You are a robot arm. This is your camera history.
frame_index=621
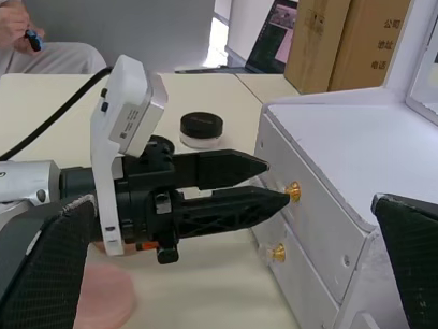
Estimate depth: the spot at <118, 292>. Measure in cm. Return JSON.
{"result_cm": 31.0}
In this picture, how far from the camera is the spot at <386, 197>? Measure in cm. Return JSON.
{"result_cm": 10.2}
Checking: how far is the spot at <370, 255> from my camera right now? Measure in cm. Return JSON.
{"result_cm": 23.1}
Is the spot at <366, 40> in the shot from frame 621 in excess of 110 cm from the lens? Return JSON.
{"result": false}
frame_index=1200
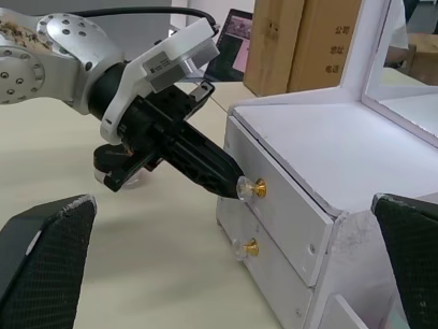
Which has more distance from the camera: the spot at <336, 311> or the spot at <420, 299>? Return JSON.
{"result": "spot at <336, 311>"}
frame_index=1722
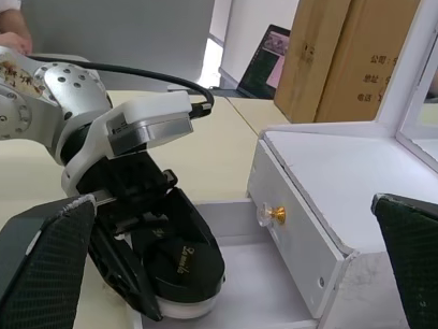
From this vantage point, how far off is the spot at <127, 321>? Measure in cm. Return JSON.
{"result_cm": 30.7}
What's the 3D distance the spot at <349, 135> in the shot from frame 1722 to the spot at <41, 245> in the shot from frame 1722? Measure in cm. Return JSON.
{"result_cm": 34.6}
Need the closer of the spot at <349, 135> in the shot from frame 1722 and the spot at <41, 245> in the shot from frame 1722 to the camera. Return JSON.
{"result": "spot at <41, 245> in the shot from frame 1722"}
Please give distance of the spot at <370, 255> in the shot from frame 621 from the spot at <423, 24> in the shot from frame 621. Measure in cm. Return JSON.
{"result_cm": 21.1}
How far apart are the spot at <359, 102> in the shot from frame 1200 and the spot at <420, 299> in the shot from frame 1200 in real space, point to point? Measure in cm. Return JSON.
{"result_cm": 33.1}
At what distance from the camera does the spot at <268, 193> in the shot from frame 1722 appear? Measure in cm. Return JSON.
{"result_cm": 33.4}
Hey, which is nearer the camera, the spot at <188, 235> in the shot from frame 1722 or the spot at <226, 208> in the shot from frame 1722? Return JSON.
{"result": "spot at <188, 235> in the shot from frame 1722"}
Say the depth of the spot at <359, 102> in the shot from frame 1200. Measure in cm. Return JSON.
{"result_cm": 39.2}
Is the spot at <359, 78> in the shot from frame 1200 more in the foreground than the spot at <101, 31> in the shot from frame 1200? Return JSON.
{"result": false}
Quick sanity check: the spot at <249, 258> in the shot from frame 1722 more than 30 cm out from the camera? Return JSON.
{"result": true}
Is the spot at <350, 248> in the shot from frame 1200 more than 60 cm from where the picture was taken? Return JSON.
{"result": false}
